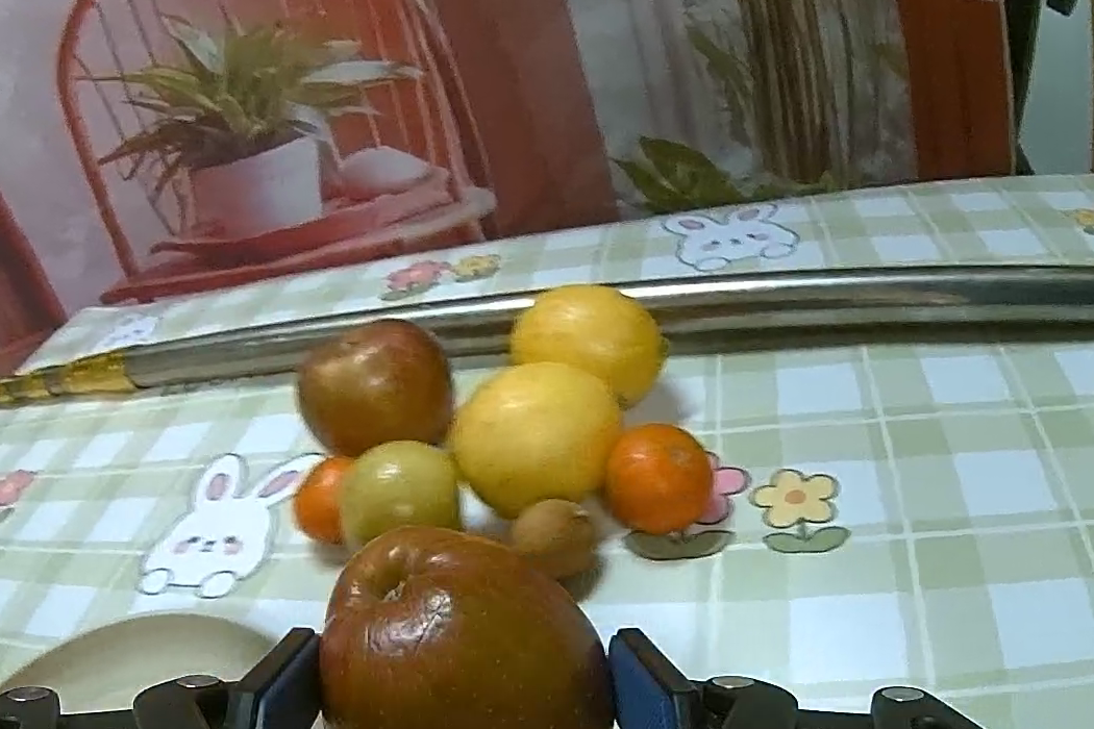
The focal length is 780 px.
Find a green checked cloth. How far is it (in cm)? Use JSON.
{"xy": [1084, 542], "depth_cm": 19.7}
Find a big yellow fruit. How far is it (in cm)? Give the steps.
Position in the image: (533, 433)
Edges: (455, 458), (621, 413)
Size in pixels = √((621 − 455)² + (458 − 413)²) = 172 px
Real size ≈ 6.0 cm
Depth = focal length × real size ÷ size in pixels = 780 × 6.0 ÷ 172 = 27.2 cm
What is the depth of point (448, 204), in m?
0.706
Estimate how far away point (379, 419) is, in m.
0.308
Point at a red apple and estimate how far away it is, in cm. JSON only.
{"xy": [464, 673], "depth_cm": 11.8}
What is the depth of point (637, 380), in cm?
29.8
